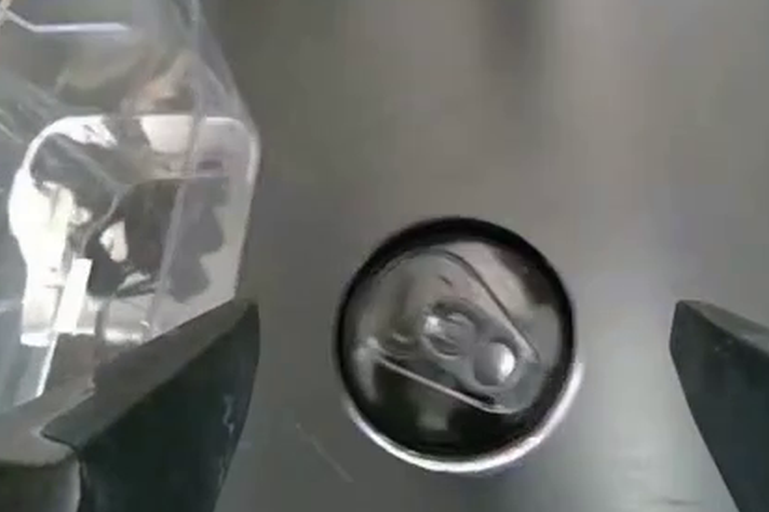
Prompt: Looking at the picture, what's the actual width of the upright silver-grey can at (455, 343)? (in cm) A rough figure will do. Answer in JSON.
Response: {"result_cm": 11}

Prompt: Compute the depth of the upright silver-grey can at (455, 343) in camera coordinates. (in cm) A rough figure will do. Answer in JSON.
Response: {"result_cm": 29}

